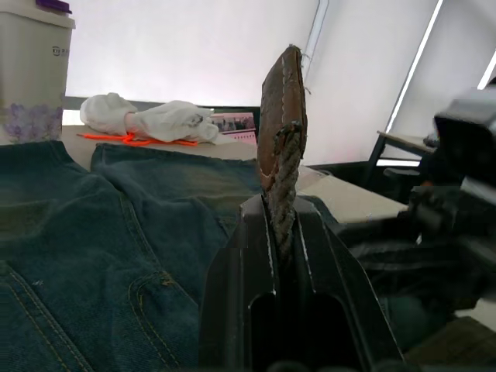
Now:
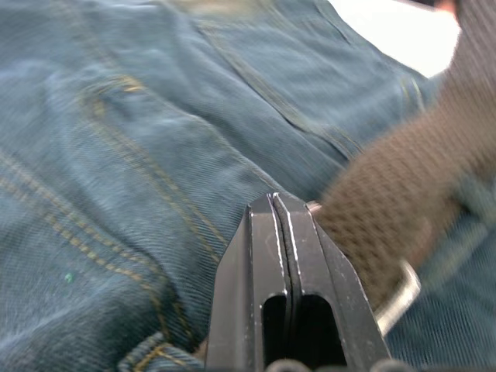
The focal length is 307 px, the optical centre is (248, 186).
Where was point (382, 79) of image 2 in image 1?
hidden
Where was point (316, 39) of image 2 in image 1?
hidden
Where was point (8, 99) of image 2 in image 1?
[78, 286]
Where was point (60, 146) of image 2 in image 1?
[109, 334]
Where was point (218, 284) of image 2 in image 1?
on the gripper
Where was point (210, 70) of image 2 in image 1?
hidden
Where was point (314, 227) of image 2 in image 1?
on the gripper
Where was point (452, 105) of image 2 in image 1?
hidden
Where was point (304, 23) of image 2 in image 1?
hidden
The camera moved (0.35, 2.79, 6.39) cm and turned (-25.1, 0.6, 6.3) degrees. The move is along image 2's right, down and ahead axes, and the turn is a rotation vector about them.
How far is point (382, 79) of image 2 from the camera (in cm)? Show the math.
Same point in image 1: hidden, so can't triangulate
Estimated depth ≈ 24.4 cm
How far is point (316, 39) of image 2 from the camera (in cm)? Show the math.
Same point in image 1: hidden, so can't triangulate
Estimated depth ≈ 28.2 cm
